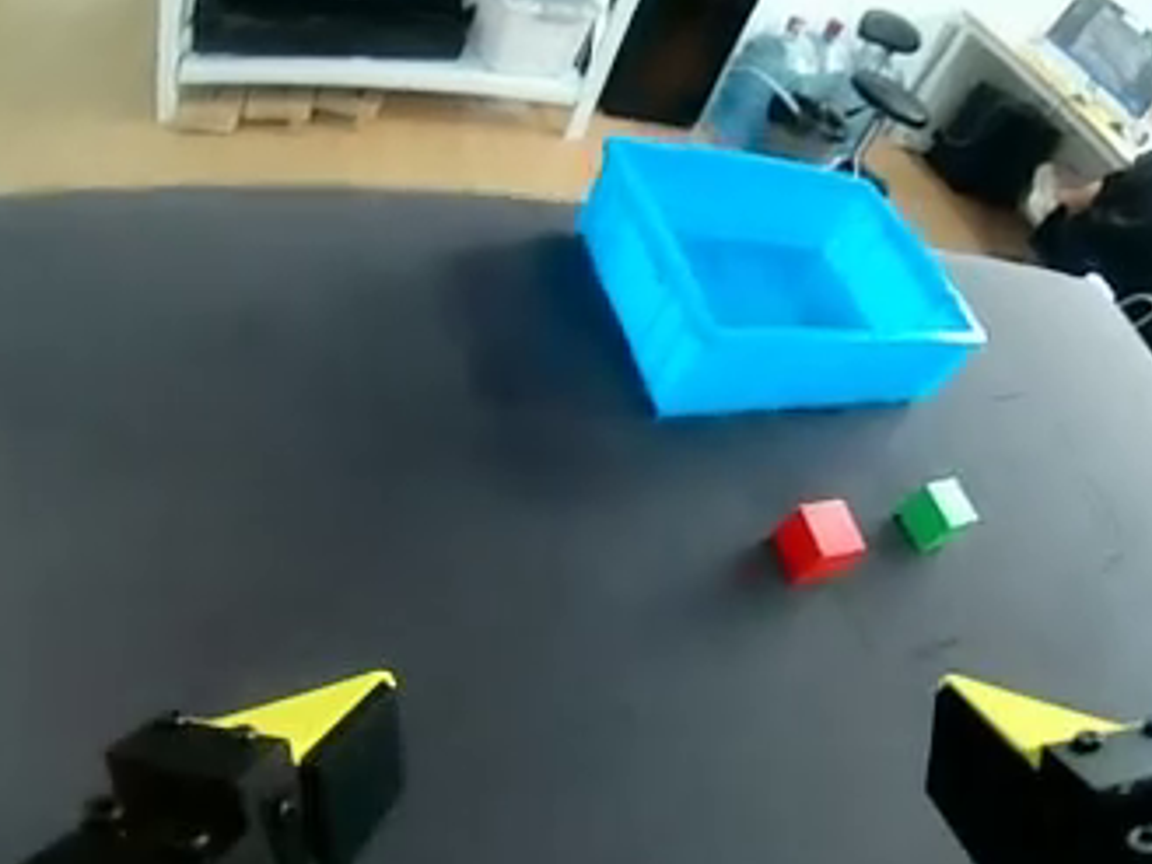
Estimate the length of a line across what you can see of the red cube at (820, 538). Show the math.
True span ≈ 4.2 cm
Edge pixels: (778, 555), (857, 525)
Apparent span = √((857 − 778)² + (555 − 525)²) = 85 px
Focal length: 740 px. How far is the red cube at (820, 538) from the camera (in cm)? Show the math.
Distance from the camera = focal length × true span / apparent span = 740 × 4.2 / 85 = 36.6 cm
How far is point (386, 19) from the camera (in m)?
1.490
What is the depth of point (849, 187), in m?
0.520
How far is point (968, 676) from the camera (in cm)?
36.1
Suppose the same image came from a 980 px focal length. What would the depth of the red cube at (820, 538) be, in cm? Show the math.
Distance from the camera = focal length × true span / apparent span = 980 × 4.2 / 85 = 48.4 cm
